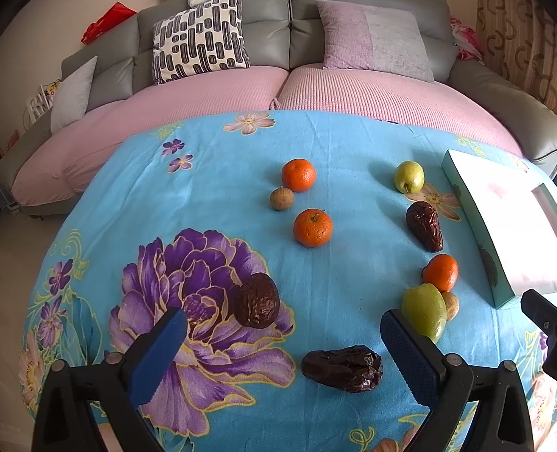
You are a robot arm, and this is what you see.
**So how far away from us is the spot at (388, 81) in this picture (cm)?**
Close to 52.0 centimeters.

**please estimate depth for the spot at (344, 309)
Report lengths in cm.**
It's 17.3 centimeters away.

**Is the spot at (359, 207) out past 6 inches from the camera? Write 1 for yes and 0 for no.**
1

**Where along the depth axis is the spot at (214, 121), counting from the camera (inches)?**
About 15.5 inches.

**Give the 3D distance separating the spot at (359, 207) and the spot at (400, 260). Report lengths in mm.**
Somewhere around 75 millimeters.

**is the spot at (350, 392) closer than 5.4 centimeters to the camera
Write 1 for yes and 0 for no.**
0

